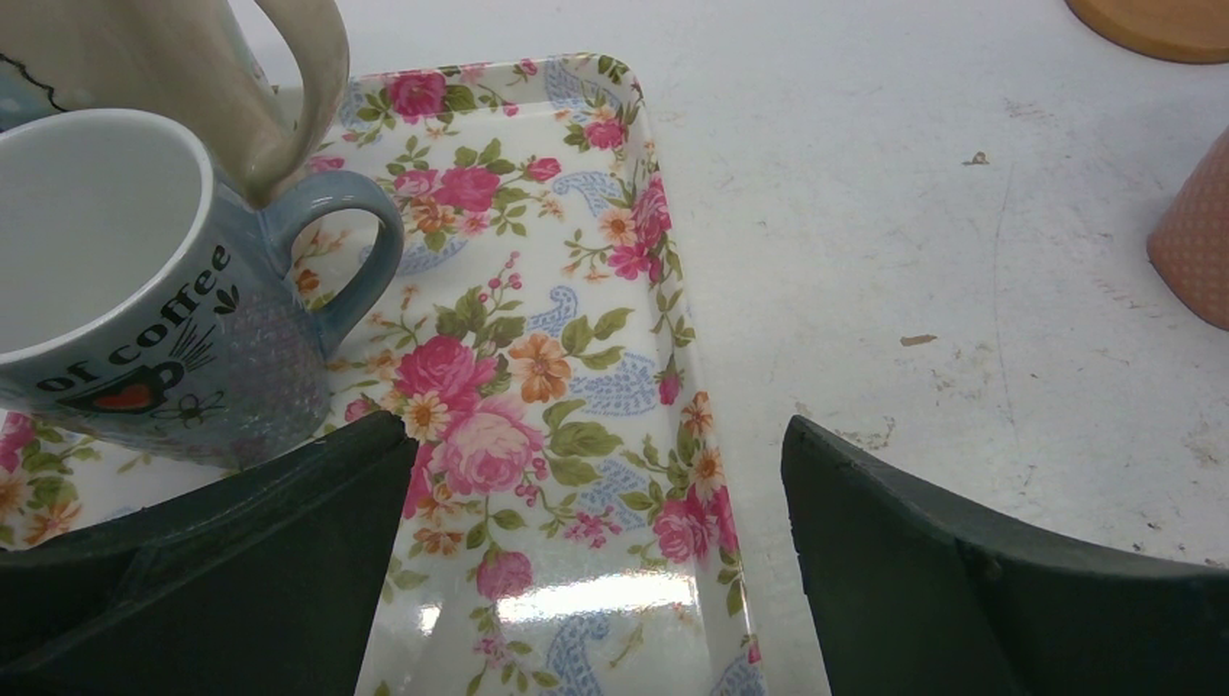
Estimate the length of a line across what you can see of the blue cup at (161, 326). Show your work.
Real size ≈ 7.0 cm
Edges: (127, 446), (211, 159)
Apparent size = √((211 − 127)² + (446 − 159)²) = 299 px
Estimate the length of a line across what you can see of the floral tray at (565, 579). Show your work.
Real size ≈ 11.9 cm
Edges: (332, 414), (697, 368)
Apparent size = √((697 − 332)² + (414 − 368)²) = 368 px
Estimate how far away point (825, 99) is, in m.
0.269
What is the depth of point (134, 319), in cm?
12.0
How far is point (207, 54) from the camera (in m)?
0.164
